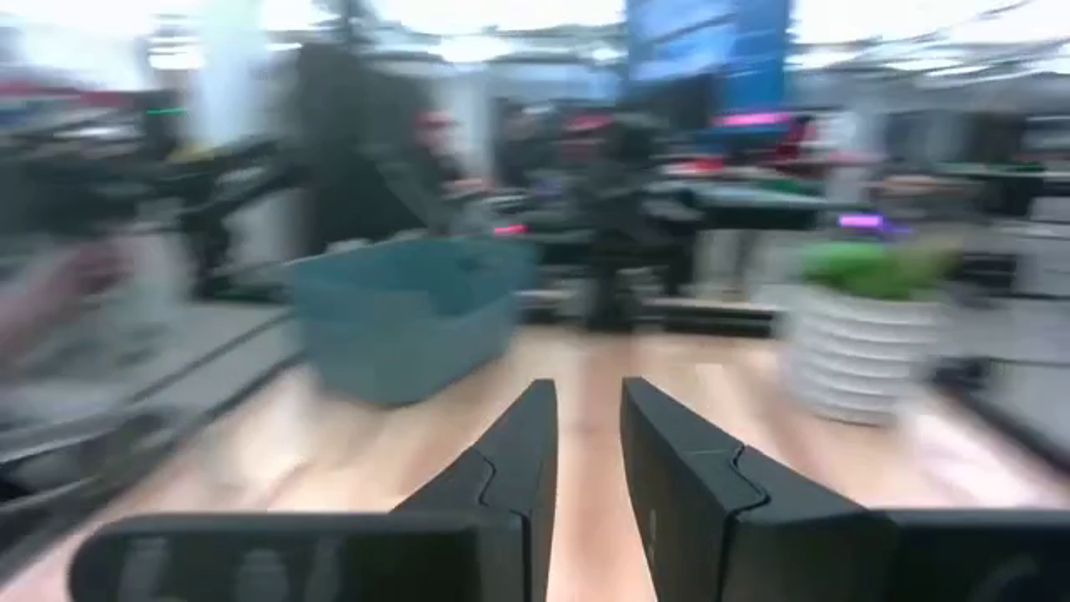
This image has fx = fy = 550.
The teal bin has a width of 24.6 centimetres.
